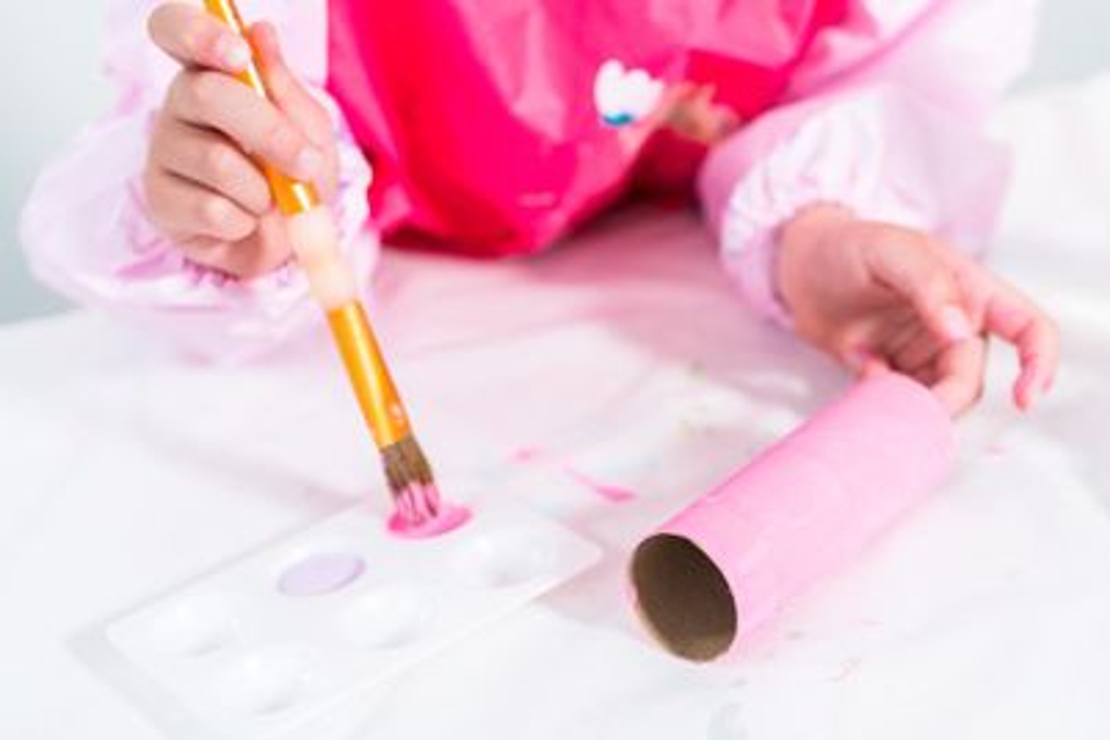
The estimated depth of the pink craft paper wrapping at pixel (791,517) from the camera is 74.4 cm.
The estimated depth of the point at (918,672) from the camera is 72.7 cm.
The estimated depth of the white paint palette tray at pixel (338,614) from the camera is 76.0 cm.
